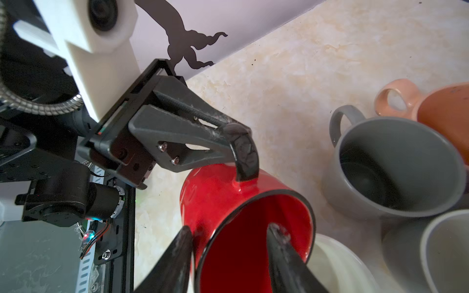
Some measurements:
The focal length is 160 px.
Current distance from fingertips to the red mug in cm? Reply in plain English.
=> The gap from the gripper tips to the red mug is around 1.9 cm.
